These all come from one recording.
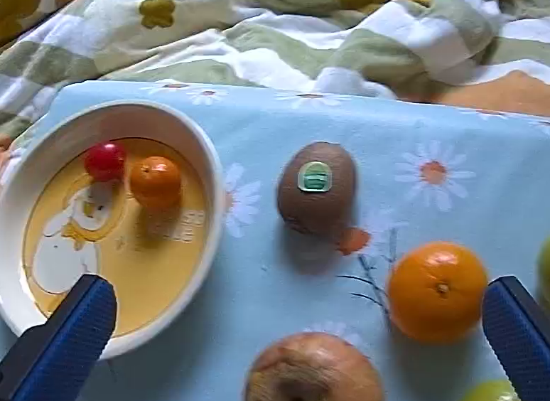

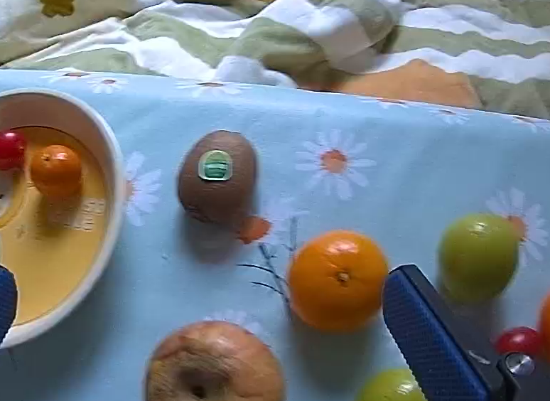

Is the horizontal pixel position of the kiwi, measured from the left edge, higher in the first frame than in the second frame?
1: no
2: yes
2: yes
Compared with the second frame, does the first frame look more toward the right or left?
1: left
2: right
1: left
